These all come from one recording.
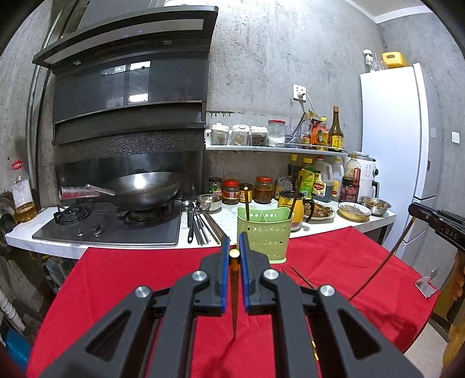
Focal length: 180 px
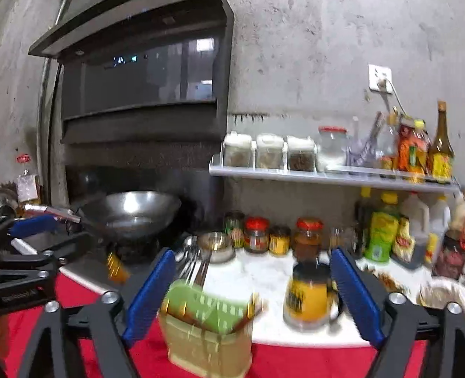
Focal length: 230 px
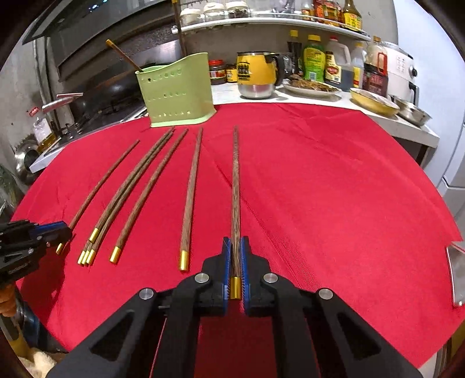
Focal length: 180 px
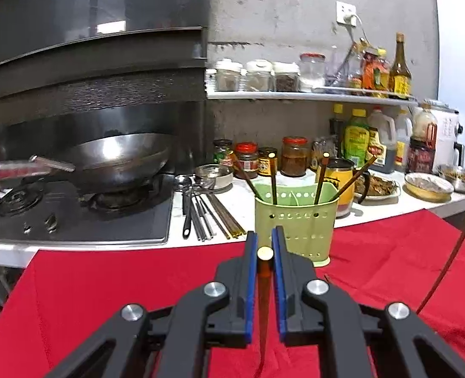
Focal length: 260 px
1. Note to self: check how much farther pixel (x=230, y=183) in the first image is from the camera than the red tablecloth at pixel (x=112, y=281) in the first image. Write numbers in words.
five hundred fifty millimetres
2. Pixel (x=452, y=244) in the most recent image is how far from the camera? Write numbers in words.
four hundred twenty-five millimetres
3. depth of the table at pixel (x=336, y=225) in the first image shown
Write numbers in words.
six hundred sixty millimetres
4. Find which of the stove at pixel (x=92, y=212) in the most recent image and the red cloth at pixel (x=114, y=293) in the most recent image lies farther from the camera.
the stove
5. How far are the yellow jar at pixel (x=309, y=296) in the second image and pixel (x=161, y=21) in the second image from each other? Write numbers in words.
eight hundred ninety-eight millimetres
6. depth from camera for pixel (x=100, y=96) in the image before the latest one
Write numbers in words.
four hundred thirty-two millimetres
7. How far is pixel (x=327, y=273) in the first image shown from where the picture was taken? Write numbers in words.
three hundred eighty-five millimetres
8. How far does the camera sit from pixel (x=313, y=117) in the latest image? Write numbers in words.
eight hundred eighty-eight millimetres
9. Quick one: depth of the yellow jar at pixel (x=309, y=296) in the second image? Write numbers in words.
three hundred sixty-three millimetres
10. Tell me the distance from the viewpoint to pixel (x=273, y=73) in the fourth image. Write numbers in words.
seven hundred thirty-nine millimetres
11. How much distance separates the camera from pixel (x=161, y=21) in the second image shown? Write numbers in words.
six hundred two millimetres
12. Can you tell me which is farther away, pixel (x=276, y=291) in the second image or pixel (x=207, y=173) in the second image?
pixel (x=207, y=173) in the second image
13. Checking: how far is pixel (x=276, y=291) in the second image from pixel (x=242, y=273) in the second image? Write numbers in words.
one hundred twenty-six millimetres
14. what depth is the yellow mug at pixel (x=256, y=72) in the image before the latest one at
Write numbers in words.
three hundred fifty-two millimetres
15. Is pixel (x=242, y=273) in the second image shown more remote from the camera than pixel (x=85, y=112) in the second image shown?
no
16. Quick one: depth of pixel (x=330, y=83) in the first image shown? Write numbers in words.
eight hundred eighty-nine millimetres
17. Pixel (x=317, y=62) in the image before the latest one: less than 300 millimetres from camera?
no
